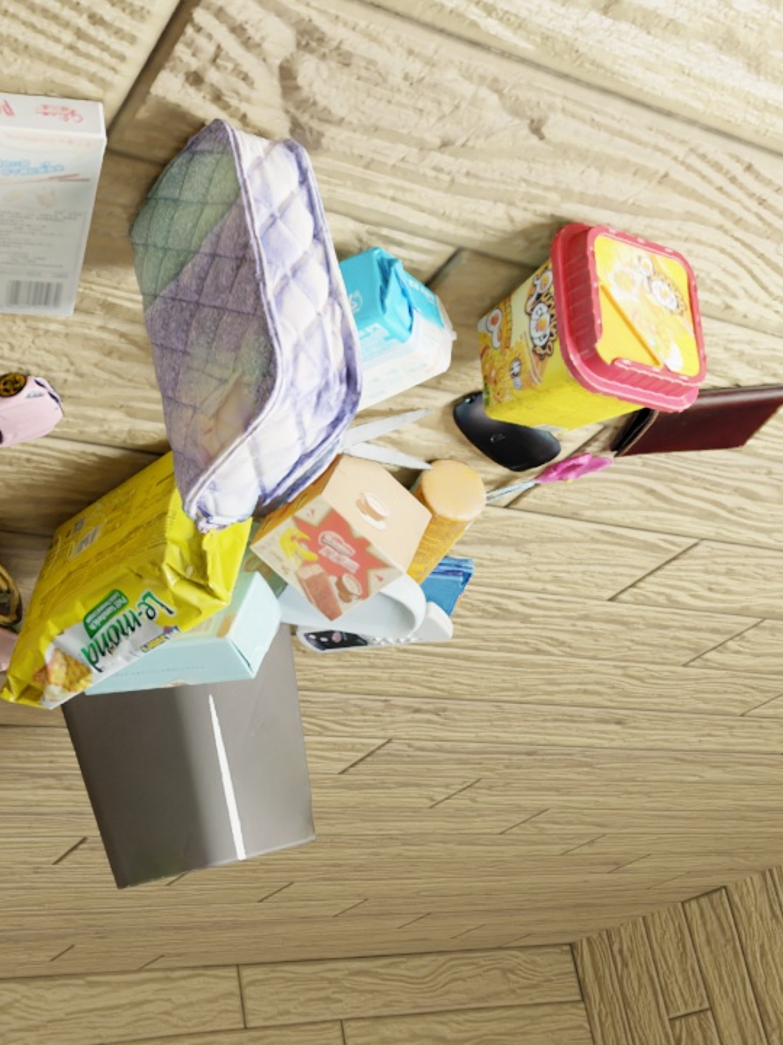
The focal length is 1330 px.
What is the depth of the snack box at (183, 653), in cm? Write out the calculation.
Opposite edges: (92, 695), (257, 571)
Actual span across the view ≈ 16.8 cm
Span in pixels = √((257 - 92)² + (695 - 571)²) = 206 px
Depth = focal length · actual span / span in pixels = 1330 · 16.8 / 206 = 108.5 cm
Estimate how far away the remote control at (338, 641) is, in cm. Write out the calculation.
Opposite edges: (296, 635), (452, 620)
Actual span across the view ≈ 15.2 cm
Span in pixels = √((452 - 296)² + (635 - 620)²) = 157 px
Depth = focal length · actual span / span in pixels = 1330 · 15.2 / 157 = 128.8 cm
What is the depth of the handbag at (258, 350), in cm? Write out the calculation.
Opposite edges: (209, 122), (285, 503)
Actual span across the view ≈ 21.0 cm
Span in pixels = √((285 - 209)² + (503 - 122)²) = 389 px
Depth = focal length · actual span / span in pixels = 1330 · 21.0 / 389 = 71.8 cm
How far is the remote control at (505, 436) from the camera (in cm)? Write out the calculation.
Opposite edges: (453, 405), (552, 461)
Actual span across the view ≈ 9.0 cm
Span in pixels = √((552 - 453)² + (461 - 405)²) = 114 px
Depth = focal length · actual span / span in pixels = 1330 · 9.0 / 114 = 105.0 cm
